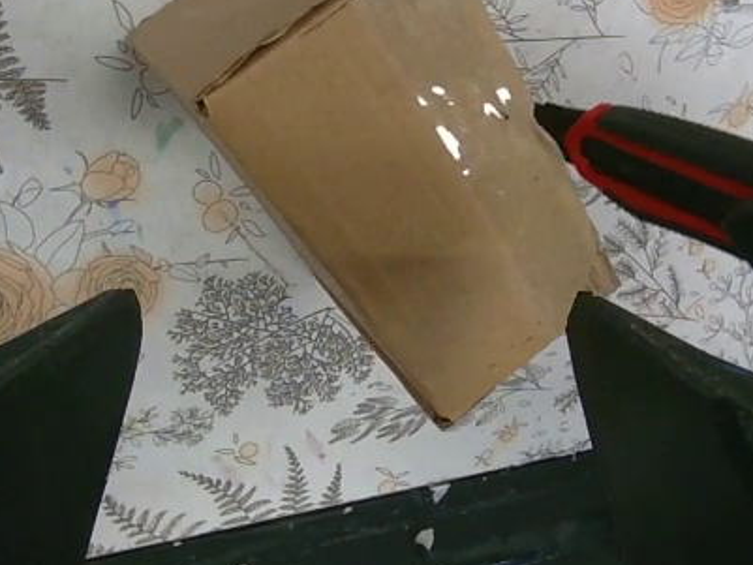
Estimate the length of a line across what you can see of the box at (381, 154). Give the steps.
Physical size: about 6.2 cm
Opposite edges: (285, 232), (508, 53)
Apparent size = sqrt((508 - 285)^2 + (232 - 53)^2) = 286 px
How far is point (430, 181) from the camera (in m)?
0.163
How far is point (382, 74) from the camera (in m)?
0.150
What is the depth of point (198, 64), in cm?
15.4
